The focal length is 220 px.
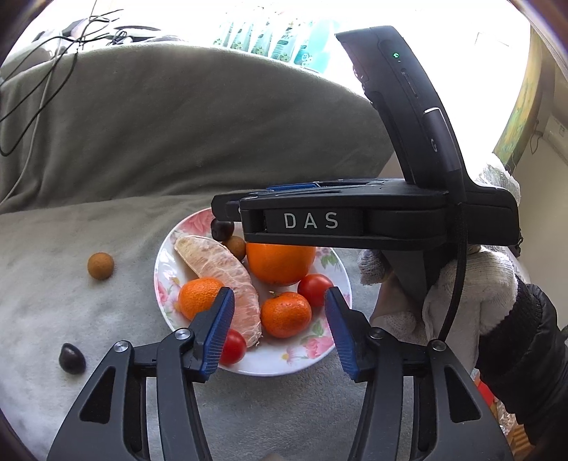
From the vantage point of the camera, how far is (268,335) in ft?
0.54

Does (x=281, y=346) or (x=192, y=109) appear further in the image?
(x=192, y=109)

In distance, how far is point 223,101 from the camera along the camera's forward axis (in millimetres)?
228

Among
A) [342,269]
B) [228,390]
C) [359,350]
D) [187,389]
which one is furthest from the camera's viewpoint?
[342,269]

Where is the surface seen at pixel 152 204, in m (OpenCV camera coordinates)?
(-0.158, -0.038, 0.235)

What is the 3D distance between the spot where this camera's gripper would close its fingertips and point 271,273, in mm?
50

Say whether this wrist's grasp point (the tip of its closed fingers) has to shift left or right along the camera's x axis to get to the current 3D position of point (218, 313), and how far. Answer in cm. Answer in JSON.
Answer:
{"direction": "left", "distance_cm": 2.9}

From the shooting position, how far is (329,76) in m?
0.51

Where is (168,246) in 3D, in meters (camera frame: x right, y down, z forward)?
(-0.097, 0.010, 0.173)

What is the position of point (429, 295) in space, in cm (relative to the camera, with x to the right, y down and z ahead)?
(7.2, 2.9, 8.4)

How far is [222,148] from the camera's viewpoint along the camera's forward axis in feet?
0.91

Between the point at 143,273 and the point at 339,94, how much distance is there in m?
0.35

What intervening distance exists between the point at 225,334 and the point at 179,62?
0.27 m

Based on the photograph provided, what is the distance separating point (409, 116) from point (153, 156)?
28.3 centimetres

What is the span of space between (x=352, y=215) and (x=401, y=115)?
47mm

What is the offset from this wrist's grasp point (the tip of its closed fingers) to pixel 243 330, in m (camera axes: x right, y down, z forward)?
(-0.026, 0.034, 0.015)

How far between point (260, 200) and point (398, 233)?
5.3 centimetres

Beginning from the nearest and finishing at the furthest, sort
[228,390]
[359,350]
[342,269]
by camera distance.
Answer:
[359,350] < [228,390] < [342,269]

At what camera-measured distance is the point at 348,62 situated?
1.533ft

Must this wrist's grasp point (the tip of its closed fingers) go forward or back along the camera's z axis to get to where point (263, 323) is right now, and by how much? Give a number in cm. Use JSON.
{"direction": "forward", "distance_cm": 2.9}

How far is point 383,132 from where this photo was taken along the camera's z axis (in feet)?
1.17

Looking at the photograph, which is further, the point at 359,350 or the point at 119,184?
the point at 119,184

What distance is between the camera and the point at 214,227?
0.20 meters

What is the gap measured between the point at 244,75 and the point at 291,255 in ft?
0.73

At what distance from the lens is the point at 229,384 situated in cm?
13.3

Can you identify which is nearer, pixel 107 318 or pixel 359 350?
pixel 359 350

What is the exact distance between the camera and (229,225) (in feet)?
0.68
